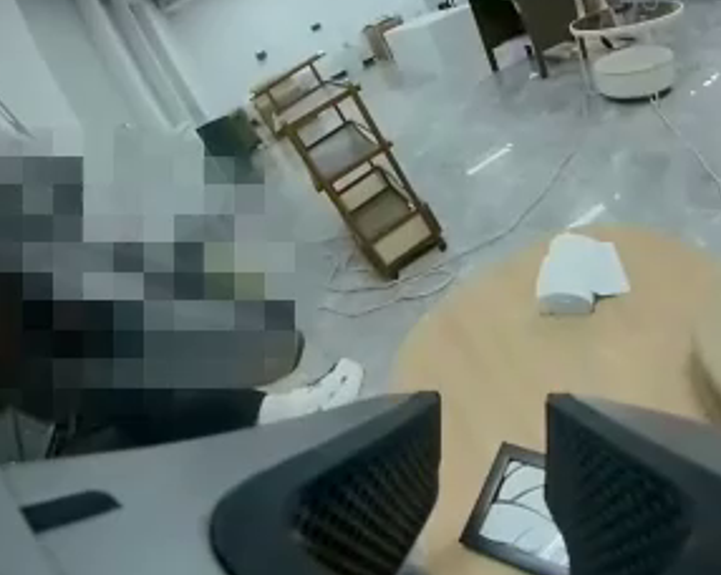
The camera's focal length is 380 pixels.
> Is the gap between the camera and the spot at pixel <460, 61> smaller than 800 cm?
yes
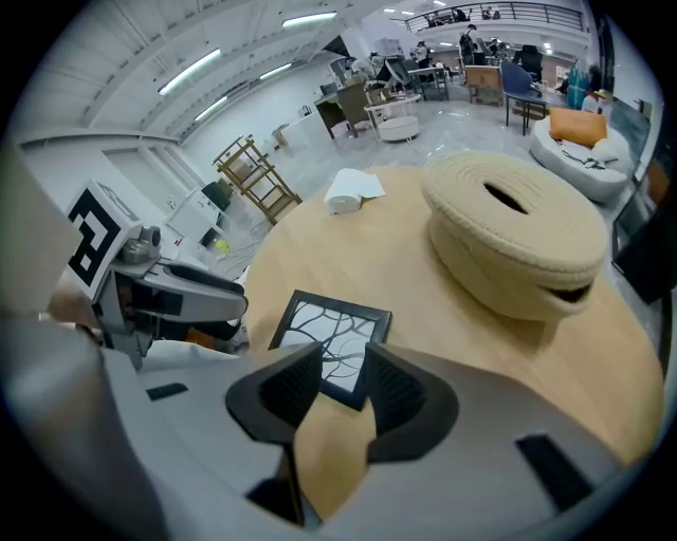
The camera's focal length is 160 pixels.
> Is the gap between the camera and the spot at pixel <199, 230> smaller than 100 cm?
no
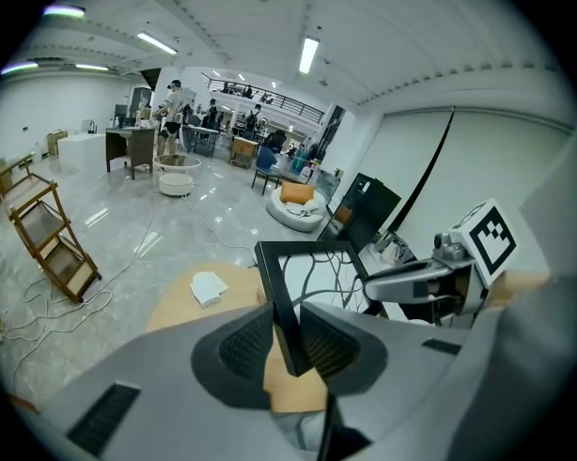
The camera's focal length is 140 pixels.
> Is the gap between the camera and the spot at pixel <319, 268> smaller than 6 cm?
no
